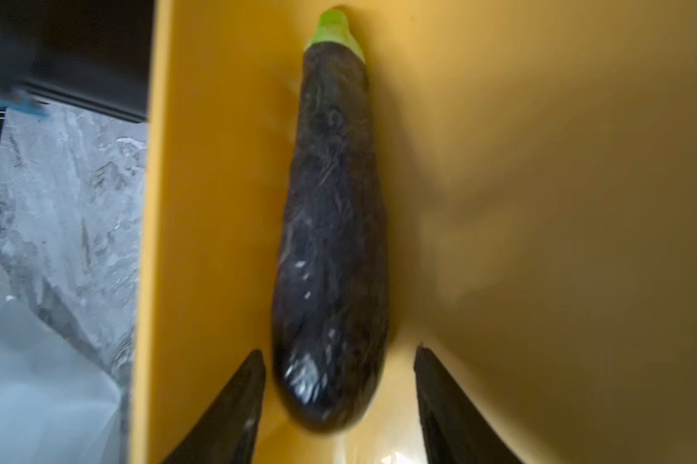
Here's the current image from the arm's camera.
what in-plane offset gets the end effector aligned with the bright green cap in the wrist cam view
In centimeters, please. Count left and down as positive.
+0.4, -9.7
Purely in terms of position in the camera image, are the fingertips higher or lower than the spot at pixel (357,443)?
higher
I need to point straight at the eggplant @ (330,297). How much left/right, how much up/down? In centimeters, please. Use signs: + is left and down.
+0.4, -2.7
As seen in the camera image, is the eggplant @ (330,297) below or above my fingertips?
above
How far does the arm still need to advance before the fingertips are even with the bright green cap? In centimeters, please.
6.7
